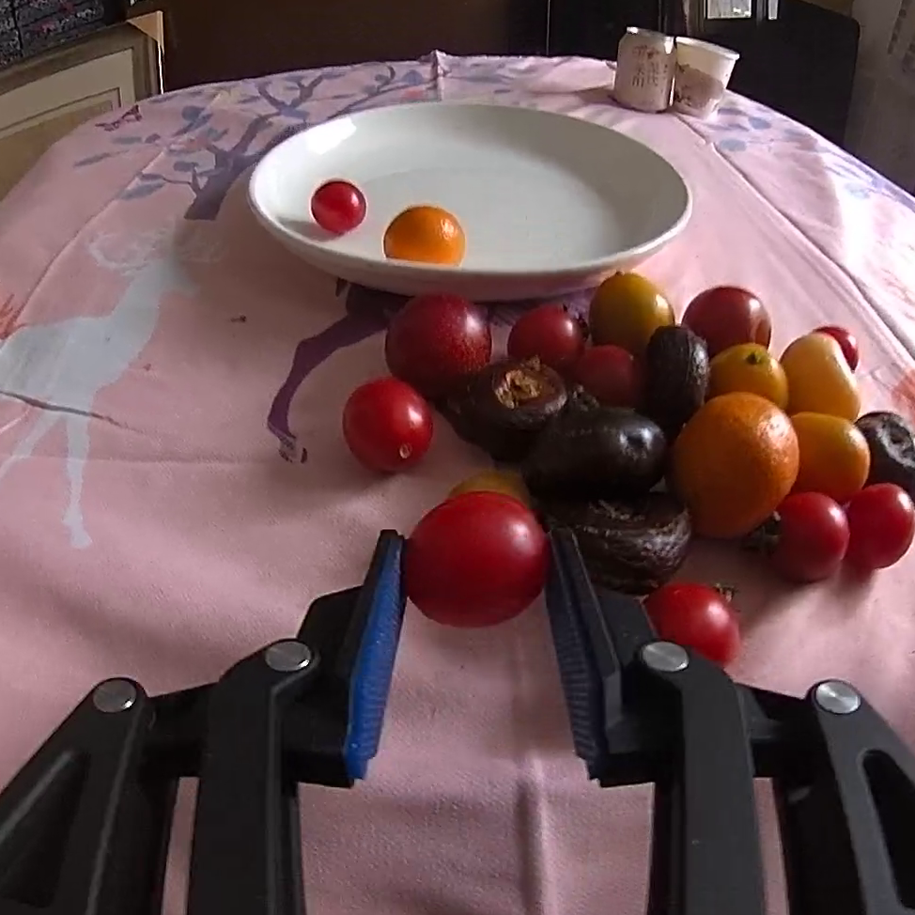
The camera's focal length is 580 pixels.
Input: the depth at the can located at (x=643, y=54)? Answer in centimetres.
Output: It's about 51.7 centimetres away.
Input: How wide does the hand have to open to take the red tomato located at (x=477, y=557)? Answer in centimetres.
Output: Approximately 2.9 centimetres.
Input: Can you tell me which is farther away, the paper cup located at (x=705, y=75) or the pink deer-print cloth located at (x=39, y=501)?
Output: I think the paper cup.
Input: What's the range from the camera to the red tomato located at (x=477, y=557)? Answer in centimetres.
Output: It's 11.3 centimetres away.
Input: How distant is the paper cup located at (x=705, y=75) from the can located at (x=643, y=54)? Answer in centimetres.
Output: About 7.5 centimetres apart.
